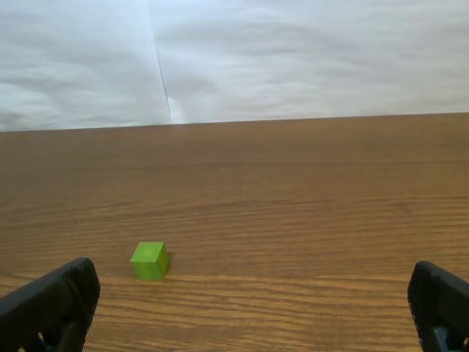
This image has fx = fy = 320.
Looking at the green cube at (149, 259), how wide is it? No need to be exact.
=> about 4cm
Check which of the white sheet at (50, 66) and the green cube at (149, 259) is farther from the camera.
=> the white sheet
